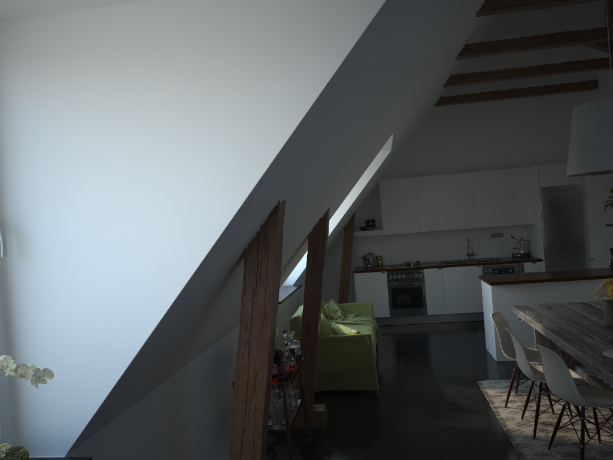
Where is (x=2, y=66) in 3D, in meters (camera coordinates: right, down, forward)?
(-1.14, -0.61, 1.99)

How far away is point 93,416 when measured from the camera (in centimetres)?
197

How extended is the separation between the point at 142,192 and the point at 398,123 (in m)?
3.68

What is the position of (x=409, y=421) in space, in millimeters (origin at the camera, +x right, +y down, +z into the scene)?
(876, 1627, 4503)

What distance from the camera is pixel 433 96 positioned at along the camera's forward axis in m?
7.20

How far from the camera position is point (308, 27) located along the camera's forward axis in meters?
1.82

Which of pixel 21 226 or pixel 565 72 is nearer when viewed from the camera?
pixel 21 226

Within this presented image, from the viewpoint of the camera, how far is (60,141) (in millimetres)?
1958

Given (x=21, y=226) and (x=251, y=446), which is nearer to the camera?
(x=21, y=226)

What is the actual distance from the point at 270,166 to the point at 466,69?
8054 mm

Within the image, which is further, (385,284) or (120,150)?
(385,284)

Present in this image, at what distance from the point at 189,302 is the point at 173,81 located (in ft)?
2.81

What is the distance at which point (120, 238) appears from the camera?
1.93 m

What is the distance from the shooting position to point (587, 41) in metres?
5.80

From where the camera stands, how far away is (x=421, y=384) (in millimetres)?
5480

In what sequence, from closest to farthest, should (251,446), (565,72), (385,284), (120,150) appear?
(120,150)
(251,446)
(565,72)
(385,284)

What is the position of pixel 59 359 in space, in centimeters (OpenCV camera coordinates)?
(-92, 48, 198)

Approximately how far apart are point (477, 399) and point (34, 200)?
4.26 metres

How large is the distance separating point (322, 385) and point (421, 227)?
160 inches

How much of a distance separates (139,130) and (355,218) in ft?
24.7

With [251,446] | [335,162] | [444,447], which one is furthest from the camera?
[444,447]

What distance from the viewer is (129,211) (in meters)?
1.93

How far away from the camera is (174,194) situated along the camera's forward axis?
6.23 feet
